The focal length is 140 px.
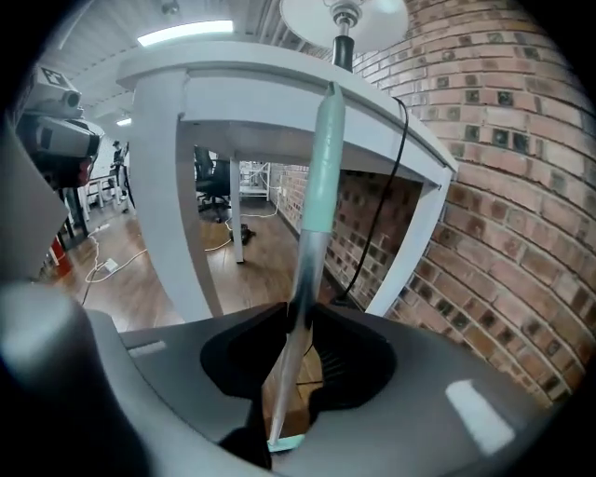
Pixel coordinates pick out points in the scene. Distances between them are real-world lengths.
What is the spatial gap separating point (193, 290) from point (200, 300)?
0.79 inches

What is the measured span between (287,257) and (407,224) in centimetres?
86.3

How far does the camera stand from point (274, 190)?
2.277 meters

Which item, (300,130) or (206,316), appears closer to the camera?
(300,130)

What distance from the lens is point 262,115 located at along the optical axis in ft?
0.322

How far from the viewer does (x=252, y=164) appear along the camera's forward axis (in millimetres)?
2533

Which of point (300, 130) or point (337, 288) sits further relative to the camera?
point (337, 288)

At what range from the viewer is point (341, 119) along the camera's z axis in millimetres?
80

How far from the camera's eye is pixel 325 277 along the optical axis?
0.910m

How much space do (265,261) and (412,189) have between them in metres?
0.964

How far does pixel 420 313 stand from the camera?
13.59 inches

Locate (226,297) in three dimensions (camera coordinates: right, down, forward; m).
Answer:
(-0.402, 0.345, 0.671)

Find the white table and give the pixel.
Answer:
(279, 71)

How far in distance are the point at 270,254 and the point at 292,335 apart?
1037 mm

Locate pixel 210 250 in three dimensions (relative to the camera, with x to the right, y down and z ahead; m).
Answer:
(-0.740, 0.128, 1.033)

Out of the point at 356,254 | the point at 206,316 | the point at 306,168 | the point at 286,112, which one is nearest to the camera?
the point at 286,112

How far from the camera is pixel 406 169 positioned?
0.188 meters

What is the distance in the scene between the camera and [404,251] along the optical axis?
333 mm
